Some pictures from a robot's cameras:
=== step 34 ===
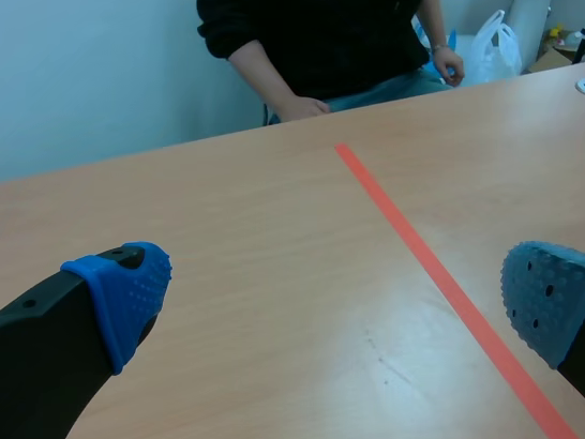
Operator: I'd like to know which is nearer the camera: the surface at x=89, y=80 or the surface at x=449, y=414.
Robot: the surface at x=449, y=414
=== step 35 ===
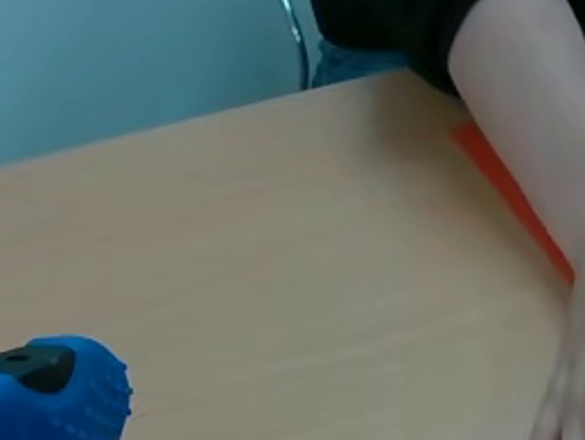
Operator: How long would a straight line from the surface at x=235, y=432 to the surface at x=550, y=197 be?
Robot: approximately 19.9 cm
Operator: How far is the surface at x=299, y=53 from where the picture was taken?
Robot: approximately 122.8 cm
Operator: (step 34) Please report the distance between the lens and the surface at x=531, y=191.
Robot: approximately 51.2 cm
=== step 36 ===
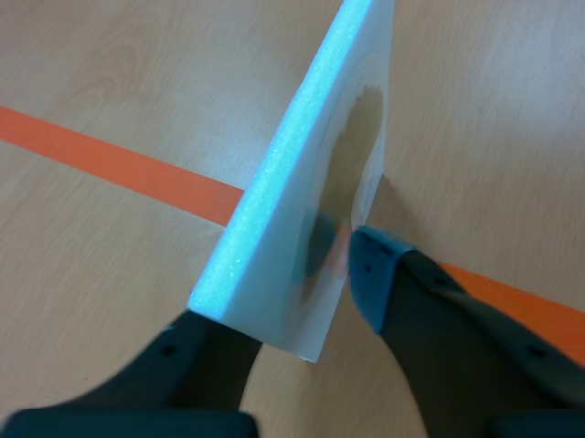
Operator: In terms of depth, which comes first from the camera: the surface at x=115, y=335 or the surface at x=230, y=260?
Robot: the surface at x=230, y=260
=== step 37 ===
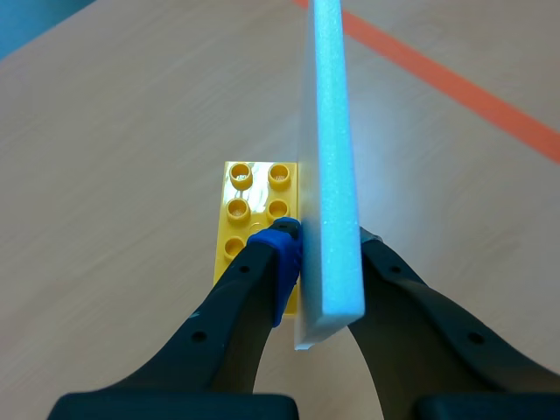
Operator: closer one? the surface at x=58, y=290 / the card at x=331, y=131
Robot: the card at x=331, y=131
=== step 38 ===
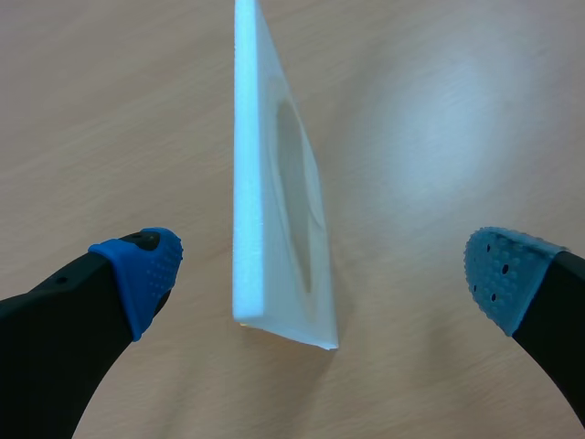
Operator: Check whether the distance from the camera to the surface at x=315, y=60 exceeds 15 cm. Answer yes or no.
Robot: yes
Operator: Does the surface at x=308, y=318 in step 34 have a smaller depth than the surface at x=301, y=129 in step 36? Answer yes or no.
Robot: no
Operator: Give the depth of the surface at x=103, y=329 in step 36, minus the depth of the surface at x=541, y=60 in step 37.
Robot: -7.7 cm
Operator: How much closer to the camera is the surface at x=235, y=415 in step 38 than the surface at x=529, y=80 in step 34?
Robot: 59.9 cm
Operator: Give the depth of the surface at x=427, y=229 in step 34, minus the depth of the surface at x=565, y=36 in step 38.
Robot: 28.9 cm
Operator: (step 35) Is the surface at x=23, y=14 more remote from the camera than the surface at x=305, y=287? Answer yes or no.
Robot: yes
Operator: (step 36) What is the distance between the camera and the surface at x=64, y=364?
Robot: approximately 16.6 cm
